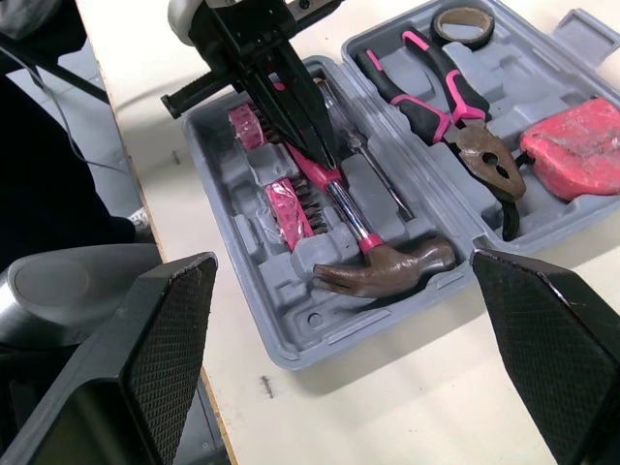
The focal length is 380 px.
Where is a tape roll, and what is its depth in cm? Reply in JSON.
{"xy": [487, 26], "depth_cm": 27.1}
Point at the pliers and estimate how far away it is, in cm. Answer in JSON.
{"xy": [480, 150], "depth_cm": 22.2}
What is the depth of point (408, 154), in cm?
23.0
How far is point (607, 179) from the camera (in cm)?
19.1
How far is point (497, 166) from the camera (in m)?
0.216
